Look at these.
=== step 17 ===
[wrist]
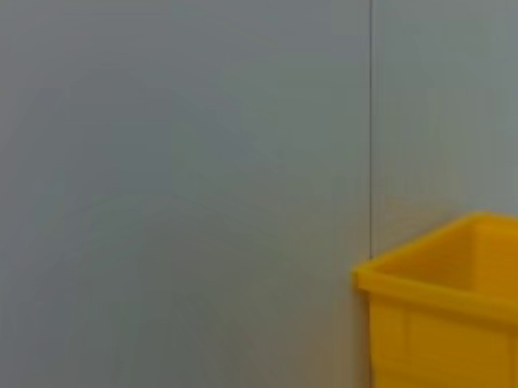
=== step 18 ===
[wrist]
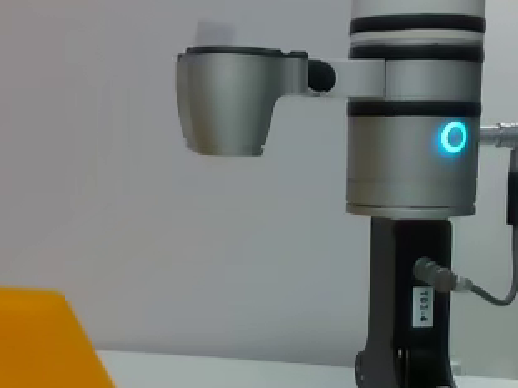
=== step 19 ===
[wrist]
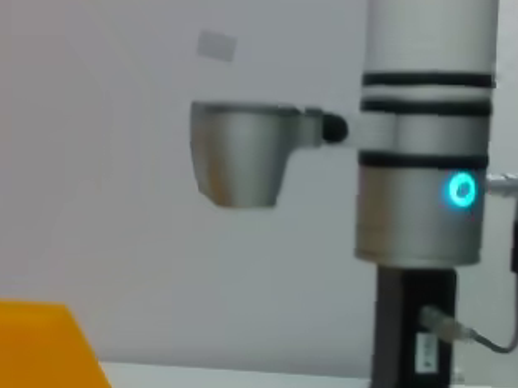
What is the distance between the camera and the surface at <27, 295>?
approx. 33.9 in
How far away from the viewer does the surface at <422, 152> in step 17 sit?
approx. 23.7 in
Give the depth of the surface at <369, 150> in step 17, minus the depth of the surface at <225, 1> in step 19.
-10.3 in
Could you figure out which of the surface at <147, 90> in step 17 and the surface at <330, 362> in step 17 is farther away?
the surface at <330, 362> in step 17
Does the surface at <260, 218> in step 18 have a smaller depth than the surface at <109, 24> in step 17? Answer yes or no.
no
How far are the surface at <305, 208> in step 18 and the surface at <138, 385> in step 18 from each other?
approx. 7.8 in
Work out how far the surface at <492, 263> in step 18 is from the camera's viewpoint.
approx. 102.1 in
